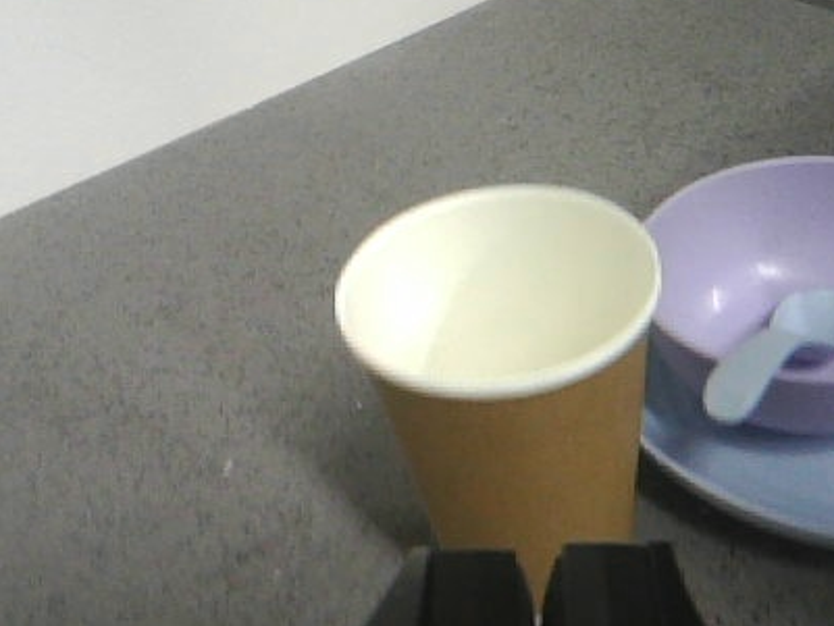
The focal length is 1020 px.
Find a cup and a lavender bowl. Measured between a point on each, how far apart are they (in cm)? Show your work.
Cup: at (493, 308), depth ≈ 32.1 cm
Lavender bowl: at (766, 229), depth ≈ 43.4 cm
Gap across the image ≈ 11.7 cm
Depth gap = 43.4 - 32.1 = 11.3 cm
Total distance = √(gap across the image² + depth gap²) = √(11.7² + 11.3²) = 16.3 cm
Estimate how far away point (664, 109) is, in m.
0.593
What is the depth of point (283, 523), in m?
0.391
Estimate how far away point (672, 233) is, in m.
0.412
